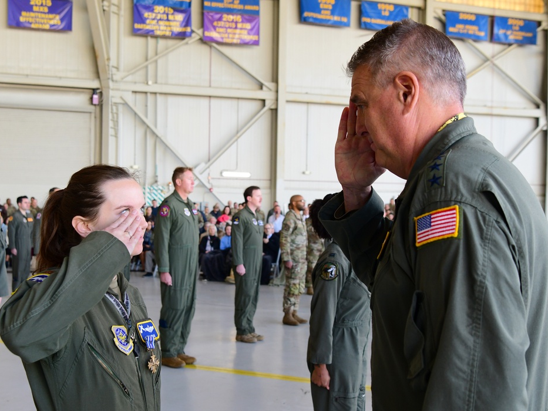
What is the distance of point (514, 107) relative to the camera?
15.1 metres

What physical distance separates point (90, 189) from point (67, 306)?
471 mm

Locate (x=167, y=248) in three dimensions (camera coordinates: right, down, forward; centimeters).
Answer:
(-110, 44, 511)

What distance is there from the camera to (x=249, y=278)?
20.4 feet

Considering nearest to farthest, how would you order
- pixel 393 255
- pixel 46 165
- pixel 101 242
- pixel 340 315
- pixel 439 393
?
pixel 439 393
pixel 393 255
pixel 101 242
pixel 340 315
pixel 46 165

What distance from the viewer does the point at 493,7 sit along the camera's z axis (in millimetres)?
14794

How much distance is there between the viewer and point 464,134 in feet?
3.41

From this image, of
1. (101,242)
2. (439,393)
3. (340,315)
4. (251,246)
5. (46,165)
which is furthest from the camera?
(46,165)

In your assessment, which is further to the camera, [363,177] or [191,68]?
[191,68]

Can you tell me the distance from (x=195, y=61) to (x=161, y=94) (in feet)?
4.33

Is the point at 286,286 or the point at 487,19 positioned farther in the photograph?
the point at 487,19

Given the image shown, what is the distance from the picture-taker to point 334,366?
2.67m

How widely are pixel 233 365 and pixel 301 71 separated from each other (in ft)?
35.6

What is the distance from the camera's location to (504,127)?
1515 cm

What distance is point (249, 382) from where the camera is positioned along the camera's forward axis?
4502 mm

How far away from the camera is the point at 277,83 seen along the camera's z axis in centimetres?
1406

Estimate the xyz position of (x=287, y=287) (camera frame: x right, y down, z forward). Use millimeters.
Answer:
(194, 1184, 7116)

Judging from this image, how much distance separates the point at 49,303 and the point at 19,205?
8718mm

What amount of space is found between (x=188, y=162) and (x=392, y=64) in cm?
1308

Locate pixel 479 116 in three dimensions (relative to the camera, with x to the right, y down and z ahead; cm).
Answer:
(625, -270, 1502)

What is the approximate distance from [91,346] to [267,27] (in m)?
13.8

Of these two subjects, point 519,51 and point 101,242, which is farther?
point 519,51

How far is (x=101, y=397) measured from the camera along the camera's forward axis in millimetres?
1451
